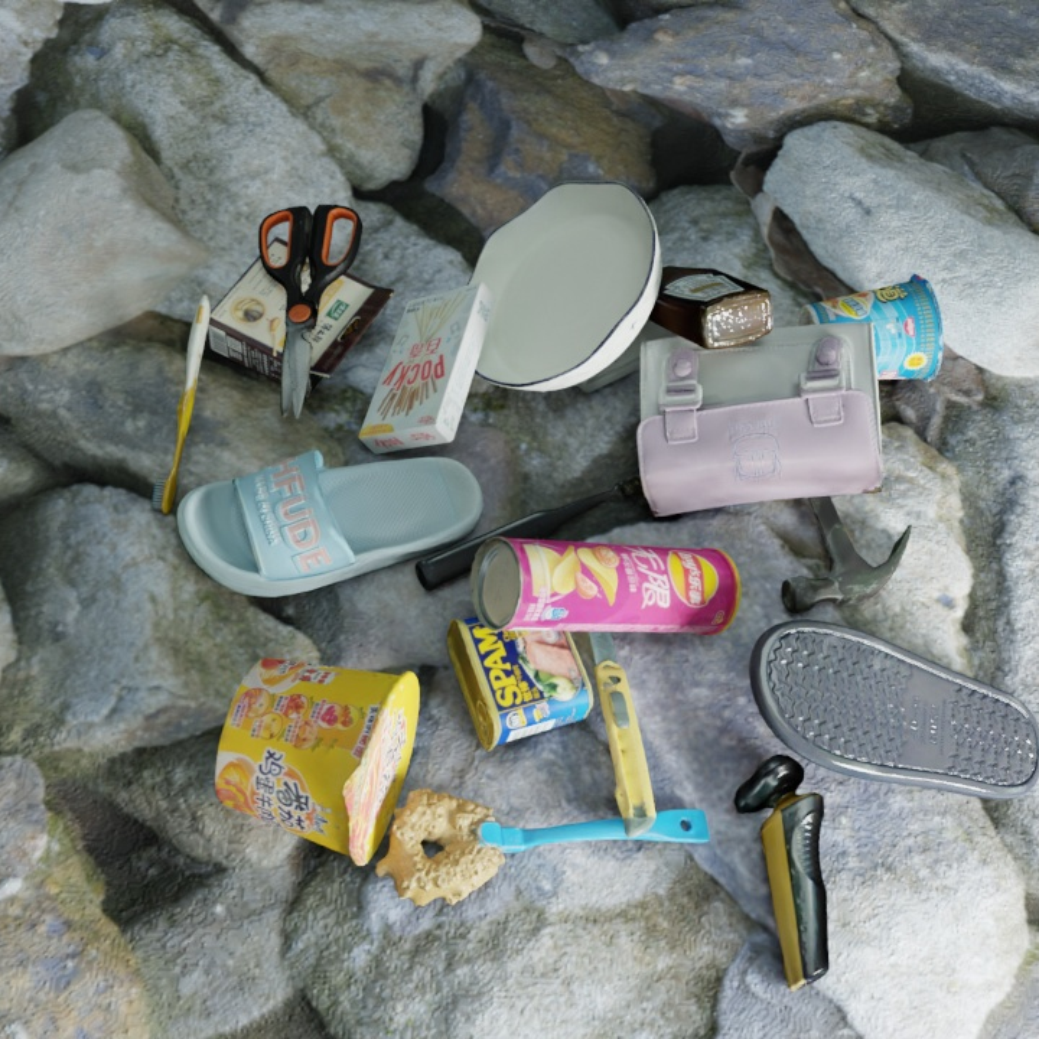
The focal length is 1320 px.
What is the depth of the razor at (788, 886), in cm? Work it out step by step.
Edges: (764, 760), (826, 971)
Real span parallel to the image plane ≈ 16.4 cm
Span in the image = √((826 - 764)² + (971 - 760)²) = 220 px
Depth = focal length × real span / span in the image = 1320 × 16.4 / 220 = 98.4 cm
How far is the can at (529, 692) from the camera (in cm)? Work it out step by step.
Edges: (466, 617), (506, 743)
Real span parallel to the image plane ≈ 10.2 cm
Span in the image = √((506 - 466)² + (743 - 617)²) = 132 px
Depth = focal length × real span / span in the image = 1320 × 10.2 / 132 = 102.0 cm
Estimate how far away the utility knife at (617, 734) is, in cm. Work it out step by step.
Edges: (600, 634), (643, 834)
Real span parallel to the image plane ≈ 15.9 cm
Span in the image = √((643 - 600)² + (834 - 634)²) = 205 px
Depth = focal length × real span / span in the image = 1320 × 15.9 / 205 = 102.4 cm
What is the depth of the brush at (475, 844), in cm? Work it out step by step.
Edges: (393, 819), (706, 842)
Real span parallel to the image plane ≈ 23.0 cm
Span in the image = √((706 - 393)² + (842 - 819)²) = 314 px
Depth = focal length × real span / span in the image = 1320 × 23.0 / 314 = 96.7 cm
